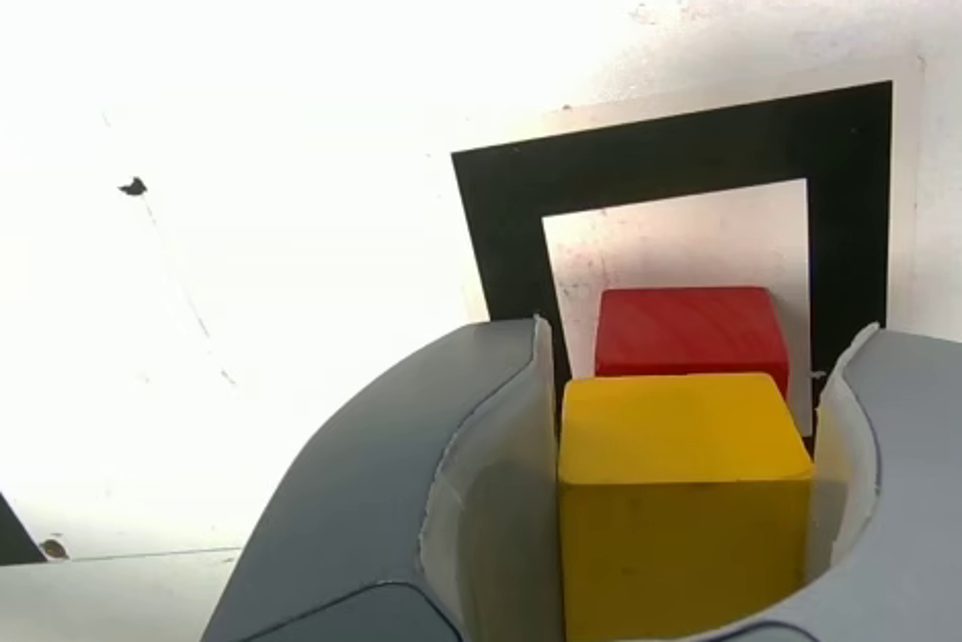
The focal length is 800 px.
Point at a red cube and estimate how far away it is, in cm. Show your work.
Location: (663, 329)
Endpoints: (600, 322), (783, 343)
Apparent span = sqrt((783 - 600)**2 + (343 - 322)**2) = 184 px
Actual span ~ 4.0 cm
Distance from the camera = focal length * actual span / apparent span = 800 * 4.0 / 184 = 17.4 cm
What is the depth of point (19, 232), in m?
0.20
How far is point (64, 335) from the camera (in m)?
0.22
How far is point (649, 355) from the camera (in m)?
0.17
